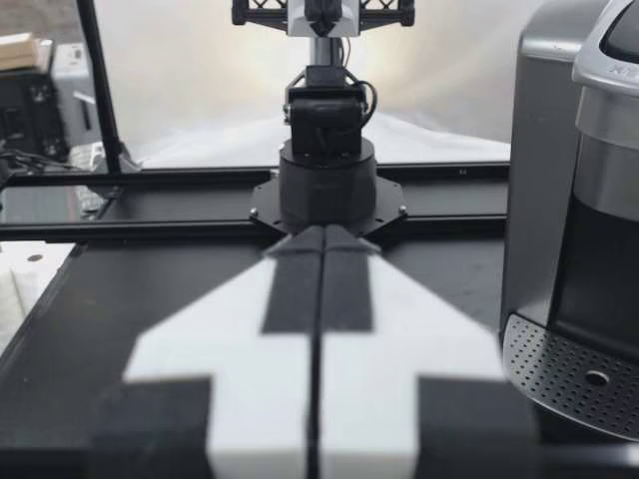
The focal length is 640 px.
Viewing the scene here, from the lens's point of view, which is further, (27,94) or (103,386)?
(27,94)

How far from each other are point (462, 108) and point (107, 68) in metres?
0.601

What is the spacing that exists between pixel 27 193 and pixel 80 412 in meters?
0.525

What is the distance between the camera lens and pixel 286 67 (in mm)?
1118

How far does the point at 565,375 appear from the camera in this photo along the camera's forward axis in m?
0.529

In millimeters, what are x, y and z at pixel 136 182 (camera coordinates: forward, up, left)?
(975, 102, 276)

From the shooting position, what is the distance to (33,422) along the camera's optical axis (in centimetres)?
53.5

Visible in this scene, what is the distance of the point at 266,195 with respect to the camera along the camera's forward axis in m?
0.855

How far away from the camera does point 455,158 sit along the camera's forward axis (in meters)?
1.021

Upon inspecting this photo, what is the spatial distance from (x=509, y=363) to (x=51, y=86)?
67.37 inches

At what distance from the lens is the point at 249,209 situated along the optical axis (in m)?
0.886

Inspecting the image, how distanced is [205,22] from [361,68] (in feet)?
0.940

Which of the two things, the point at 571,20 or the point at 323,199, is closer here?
the point at 571,20

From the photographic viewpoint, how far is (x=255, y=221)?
0.802m

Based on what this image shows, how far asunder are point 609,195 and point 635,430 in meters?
0.183

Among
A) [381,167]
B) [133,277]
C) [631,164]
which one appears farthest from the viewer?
[381,167]

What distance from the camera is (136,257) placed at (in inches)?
30.54

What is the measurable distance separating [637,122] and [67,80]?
1775 mm

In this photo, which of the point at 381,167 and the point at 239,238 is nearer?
the point at 239,238

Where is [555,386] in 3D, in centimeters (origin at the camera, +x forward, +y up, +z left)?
(51.7, -11.2, -19.5)

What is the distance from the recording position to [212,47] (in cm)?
107.6

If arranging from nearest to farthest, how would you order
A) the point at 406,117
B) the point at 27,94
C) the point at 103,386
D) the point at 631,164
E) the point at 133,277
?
the point at 631,164 → the point at 103,386 → the point at 133,277 → the point at 406,117 → the point at 27,94

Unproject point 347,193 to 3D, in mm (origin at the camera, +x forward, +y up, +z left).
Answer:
(753, 66, -37)
